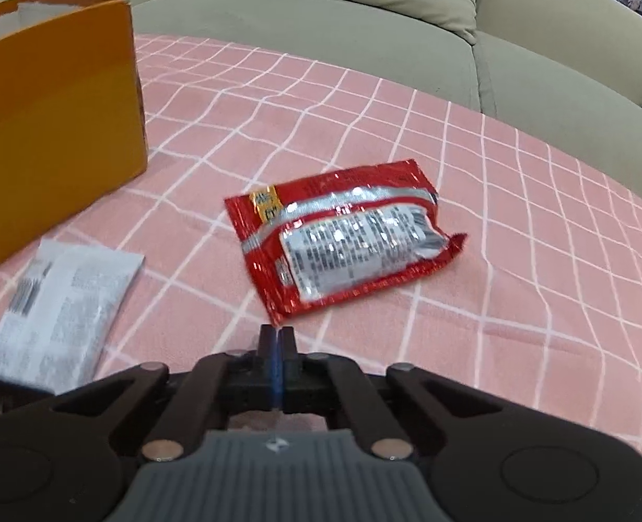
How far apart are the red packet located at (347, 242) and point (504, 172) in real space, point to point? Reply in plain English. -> Roughly 20.0cm.
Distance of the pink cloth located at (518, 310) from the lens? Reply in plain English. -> About 19.6cm from the camera.
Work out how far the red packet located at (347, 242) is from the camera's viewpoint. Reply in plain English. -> It's 18.3cm away.
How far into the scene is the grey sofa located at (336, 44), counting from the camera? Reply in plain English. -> The depth is 48.1cm.
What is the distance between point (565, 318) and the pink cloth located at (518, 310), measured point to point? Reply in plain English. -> About 3.6cm, straight-line.
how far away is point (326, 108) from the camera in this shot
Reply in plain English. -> I'd estimate 32.8cm.
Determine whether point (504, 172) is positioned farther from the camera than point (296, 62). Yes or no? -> no
